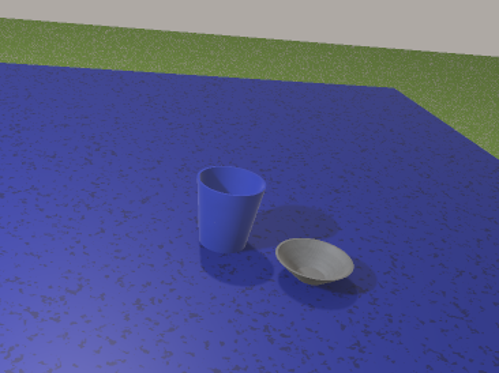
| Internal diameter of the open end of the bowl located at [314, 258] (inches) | 3.4 inches |
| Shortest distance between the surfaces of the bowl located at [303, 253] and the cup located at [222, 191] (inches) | 1.6 inches |
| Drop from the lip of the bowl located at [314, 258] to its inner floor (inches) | 0.9 inches |
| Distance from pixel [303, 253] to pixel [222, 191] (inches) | 5.1 inches |
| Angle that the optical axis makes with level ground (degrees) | 25 degrees |
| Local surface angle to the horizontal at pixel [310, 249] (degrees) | 42 degrees |
